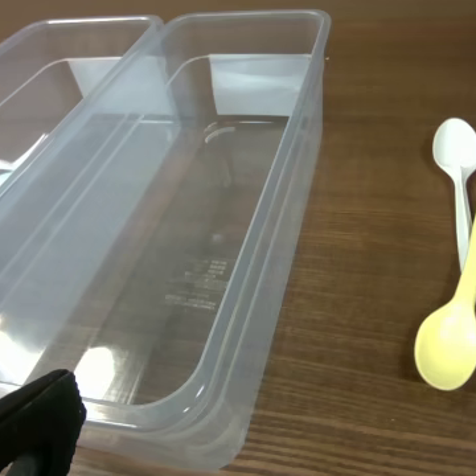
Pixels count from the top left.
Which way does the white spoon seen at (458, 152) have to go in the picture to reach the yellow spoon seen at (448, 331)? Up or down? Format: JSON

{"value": "down"}

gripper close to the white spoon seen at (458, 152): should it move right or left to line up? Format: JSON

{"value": "right"}

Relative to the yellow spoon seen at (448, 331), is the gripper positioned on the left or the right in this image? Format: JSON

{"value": "left"}

